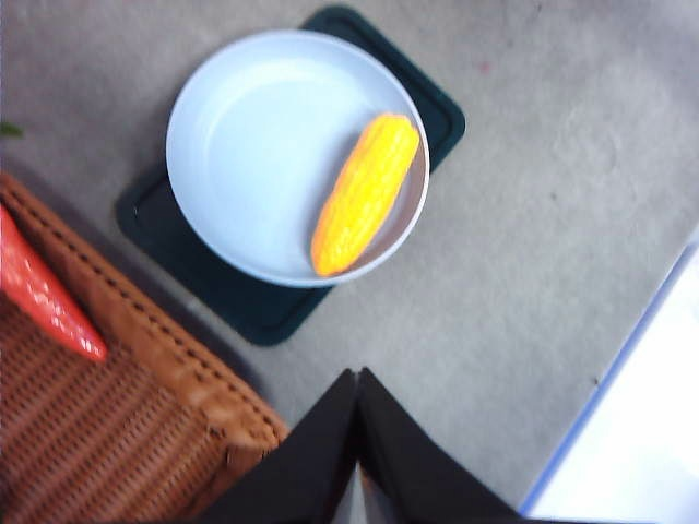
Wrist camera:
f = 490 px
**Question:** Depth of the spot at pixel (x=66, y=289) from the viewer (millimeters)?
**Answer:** 332 mm

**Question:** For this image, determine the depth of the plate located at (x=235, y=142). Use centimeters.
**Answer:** 41 cm

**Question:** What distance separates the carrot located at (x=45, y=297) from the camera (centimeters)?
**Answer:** 32 cm

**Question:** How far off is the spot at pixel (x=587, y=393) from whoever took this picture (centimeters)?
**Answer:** 43 cm

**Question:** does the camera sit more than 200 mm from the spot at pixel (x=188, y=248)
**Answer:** yes

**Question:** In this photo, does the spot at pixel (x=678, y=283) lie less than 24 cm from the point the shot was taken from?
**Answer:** no

